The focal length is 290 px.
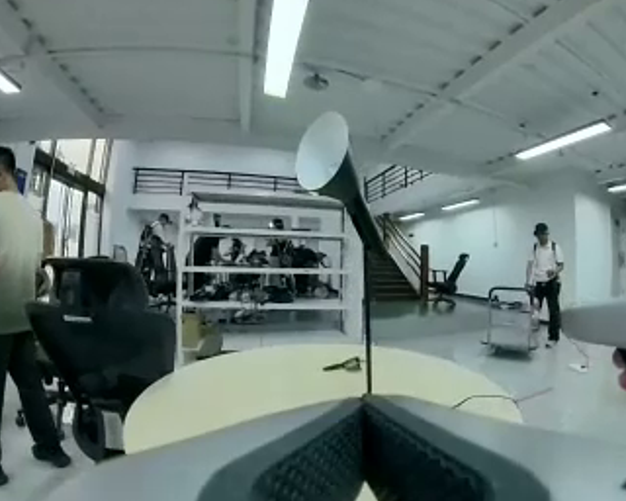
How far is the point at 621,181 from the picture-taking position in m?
3.700

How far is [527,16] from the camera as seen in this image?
4.957 feet

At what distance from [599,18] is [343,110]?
2.805 metres

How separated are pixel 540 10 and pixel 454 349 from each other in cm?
370.9

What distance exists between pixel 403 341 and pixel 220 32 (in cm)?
406.8

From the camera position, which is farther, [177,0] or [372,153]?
[372,153]

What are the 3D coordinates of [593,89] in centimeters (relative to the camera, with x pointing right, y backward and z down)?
(287.8, -204.3, -175.2)

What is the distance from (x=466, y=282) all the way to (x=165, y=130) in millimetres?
5810

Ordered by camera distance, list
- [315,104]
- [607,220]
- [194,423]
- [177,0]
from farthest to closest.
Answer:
[607,220]
[315,104]
[177,0]
[194,423]

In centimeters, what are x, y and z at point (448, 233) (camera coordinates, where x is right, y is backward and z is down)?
(286.9, -583.4, -35.9)

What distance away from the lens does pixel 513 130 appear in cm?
336.8

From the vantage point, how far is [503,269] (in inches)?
190.33

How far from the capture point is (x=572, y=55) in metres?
1.726

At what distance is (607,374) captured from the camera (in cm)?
203.9

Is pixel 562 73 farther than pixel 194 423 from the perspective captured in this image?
Yes

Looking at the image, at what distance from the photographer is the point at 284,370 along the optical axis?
3.186 ft

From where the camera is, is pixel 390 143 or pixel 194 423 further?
pixel 390 143

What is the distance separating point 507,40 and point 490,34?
0.159 metres

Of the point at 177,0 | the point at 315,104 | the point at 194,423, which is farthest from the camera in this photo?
the point at 315,104

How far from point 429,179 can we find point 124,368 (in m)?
5.769

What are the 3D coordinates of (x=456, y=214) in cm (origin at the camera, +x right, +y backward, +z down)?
(300.0, -571.3, -77.5)

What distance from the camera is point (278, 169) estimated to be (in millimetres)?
6508

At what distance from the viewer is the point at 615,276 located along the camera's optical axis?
12.874 feet
